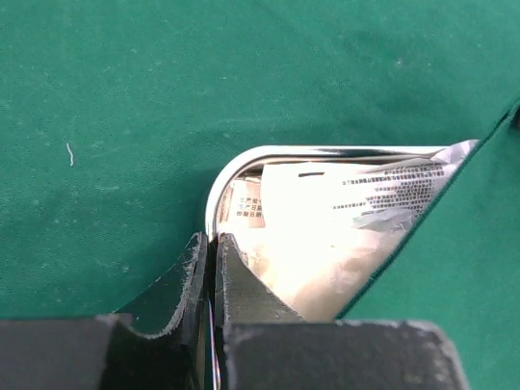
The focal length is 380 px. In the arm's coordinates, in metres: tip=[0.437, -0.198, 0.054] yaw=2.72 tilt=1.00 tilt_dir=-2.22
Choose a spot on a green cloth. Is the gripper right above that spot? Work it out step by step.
Green cloth: pixel (166, 58)
Where the gripper would land: (194, 235)
Gap right in the image ≈ -0.017 m
Gap up in the image ≈ 0.086 m
Image right, in the arm's axes = (cos(yaw), sin(yaw)) = (cos(2.72), sin(2.72)) = (-0.912, 0.409)
Image up, in the arm's axes = (-sin(yaw), cos(yaw)) = (-0.409, -0.912)
Move = gap right × image right + gap up × image up = -0.017 × (-0.912, 0.409) + 0.086 × (-0.409, -0.912) = (-0.020, -0.085) m
Target = tip + move = (0.437, -0.198) + (-0.020, -0.085) = (0.417, -0.283) m
Length of the move = √((-0.020)² + (-0.085)²) = 0.087 m
Lined up (within 0.02 m)? 0.087 ≥ 0.02, so no
